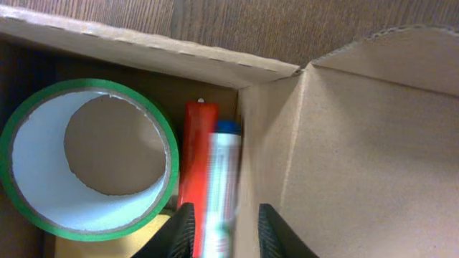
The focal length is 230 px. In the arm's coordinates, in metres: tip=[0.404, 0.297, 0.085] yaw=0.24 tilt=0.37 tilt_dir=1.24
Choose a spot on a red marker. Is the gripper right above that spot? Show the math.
Red marker: pixel (195, 165)
Going straight down, the gripper lands at: (209, 172)
Offset right in the image ~ -0.009 m
Offset up in the image ~ 0.005 m
Image right, in the arm's axes = (cos(yaw), sin(yaw)) = (cos(0.24), sin(0.24)) = (0.971, 0.238)
Image up, in the arm's axes = (-sin(yaw), cos(yaw)) = (-0.238, 0.971)
Move = offset right * image right + offset up * image up = -0.009 * (0.971, 0.238) + 0.005 * (-0.238, 0.971) = (-0.010, 0.003) m
Goal = tip + move = (0.404, 0.297) + (-0.010, 0.003) = (0.394, 0.300) m
Length of the move = sqrt((-0.010)**2 + 0.003**2) = 0.010 m
Lined up (within 0.02 m)? 0.010 < 0.02, so yes
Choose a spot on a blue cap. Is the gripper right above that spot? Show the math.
Blue cap: pixel (228, 127)
Going straight down, the gripper lands at: (209, 172)
Offset right in the image ~ 0.013 m
Offset up in the image ~ 0.029 m
Image right, in the arm's axes = (cos(yaw), sin(yaw)) = (cos(0.24), sin(0.24)) = (0.971, 0.238)
Image up, in the arm's axes = (-sin(yaw), cos(yaw)) = (-0.238, 0.971)
Move = offset right * image right + offset up * image up = 0.013 * (0.971, 0.238) + 0.029 * (-0.238, 0.971) = (0.006, 0.031) m
Goal = tip + move = (0.404, 0.297) + (0.006, 0.031) = (0.410, 0.328) m
Length of the move = sqrt(0.006**2 + 0.031**2) = 0.032 m
Lined up (within 0.02 m)? 0.032 >= 0.02, so no
